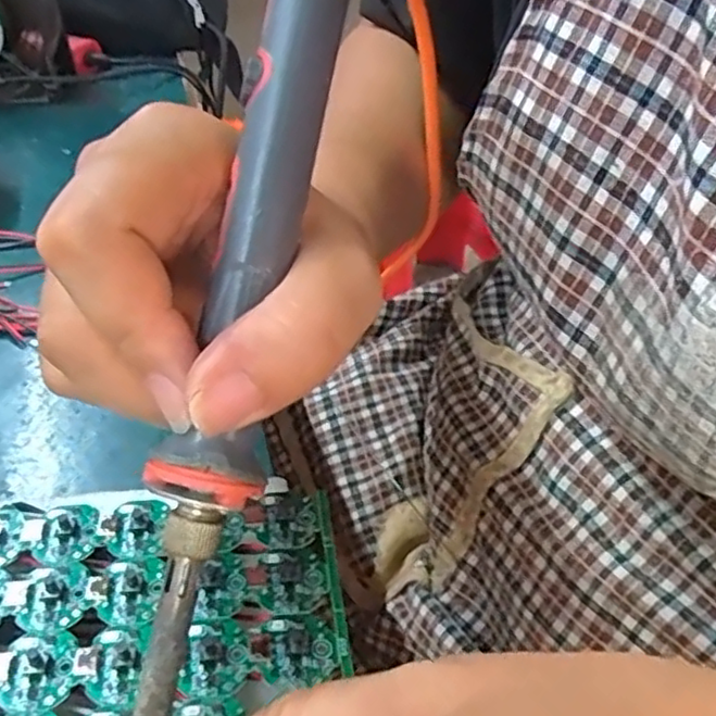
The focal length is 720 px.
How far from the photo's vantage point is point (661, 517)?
0.803 ft

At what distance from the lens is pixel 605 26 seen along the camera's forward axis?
196mm

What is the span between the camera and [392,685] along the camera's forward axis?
0.14 metres

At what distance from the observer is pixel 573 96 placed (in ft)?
0.68

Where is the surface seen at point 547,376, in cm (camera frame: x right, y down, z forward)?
(7.3, 0.7, 28.9)

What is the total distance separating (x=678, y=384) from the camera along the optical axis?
0.19m

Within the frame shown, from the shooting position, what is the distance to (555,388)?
28.4cm

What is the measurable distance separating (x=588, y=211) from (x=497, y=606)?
169 millimetres

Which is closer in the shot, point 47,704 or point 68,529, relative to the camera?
point 47,704

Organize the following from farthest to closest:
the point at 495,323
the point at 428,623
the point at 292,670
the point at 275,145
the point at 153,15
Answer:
the point at 153,15
the point at 495,323
the point at 428,623
the point at 292,670
the point at 275,145

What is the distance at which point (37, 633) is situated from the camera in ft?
0.61

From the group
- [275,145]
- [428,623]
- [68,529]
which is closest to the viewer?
[275,145]

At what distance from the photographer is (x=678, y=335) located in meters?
0.18

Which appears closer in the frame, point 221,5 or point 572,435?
point 572,435

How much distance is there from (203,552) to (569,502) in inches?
6.10

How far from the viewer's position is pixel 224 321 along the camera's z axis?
0.519ft

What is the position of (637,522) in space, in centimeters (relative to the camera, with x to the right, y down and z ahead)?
(9.2, 5.5, 24.8)

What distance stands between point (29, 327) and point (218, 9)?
1.229ft

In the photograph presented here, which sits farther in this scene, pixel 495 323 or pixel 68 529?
pixel 495 323

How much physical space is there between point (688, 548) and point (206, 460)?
16.6 cm

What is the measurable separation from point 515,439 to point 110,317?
19.0 centimetres

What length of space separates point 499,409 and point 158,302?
0.635 feet

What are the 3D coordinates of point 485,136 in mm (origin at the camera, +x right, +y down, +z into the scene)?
(41, -73, 240)
